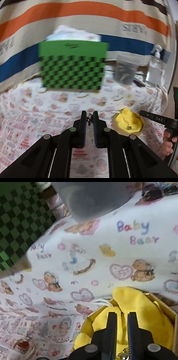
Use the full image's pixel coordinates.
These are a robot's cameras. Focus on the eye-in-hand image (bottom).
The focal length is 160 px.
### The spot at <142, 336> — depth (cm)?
roughly 8.8 centimeters

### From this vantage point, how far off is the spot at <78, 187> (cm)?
roughly 15.8 centimeters

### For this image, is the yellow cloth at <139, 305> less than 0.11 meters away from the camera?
no

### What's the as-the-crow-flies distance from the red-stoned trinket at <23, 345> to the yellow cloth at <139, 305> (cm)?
roughly 25.2 centimeters

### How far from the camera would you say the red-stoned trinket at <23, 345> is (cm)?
roughly 28.9 centimeters

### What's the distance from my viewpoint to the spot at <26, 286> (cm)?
roughly 26.8 centimeters

